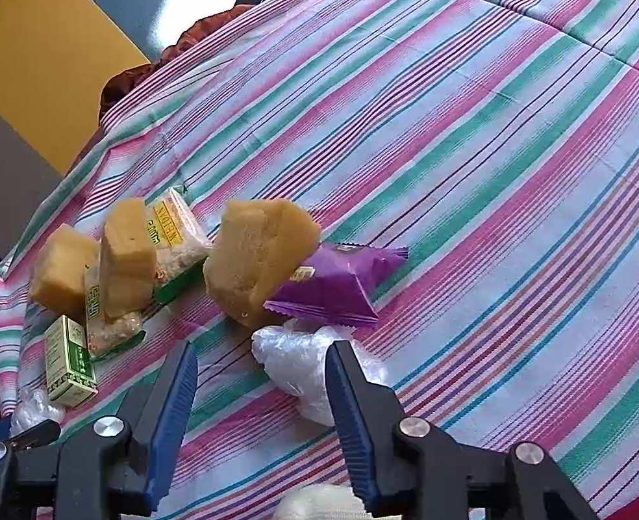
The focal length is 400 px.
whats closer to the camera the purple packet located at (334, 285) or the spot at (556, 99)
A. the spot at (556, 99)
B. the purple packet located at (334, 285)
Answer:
B
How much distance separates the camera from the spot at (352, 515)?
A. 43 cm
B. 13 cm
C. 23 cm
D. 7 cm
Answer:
B
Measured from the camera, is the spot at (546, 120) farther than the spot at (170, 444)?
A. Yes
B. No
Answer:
A
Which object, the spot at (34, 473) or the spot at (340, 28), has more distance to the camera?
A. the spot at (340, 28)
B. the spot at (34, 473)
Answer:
A
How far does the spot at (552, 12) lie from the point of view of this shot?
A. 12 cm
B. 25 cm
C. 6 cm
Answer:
B
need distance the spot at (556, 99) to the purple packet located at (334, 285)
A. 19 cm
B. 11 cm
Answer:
A
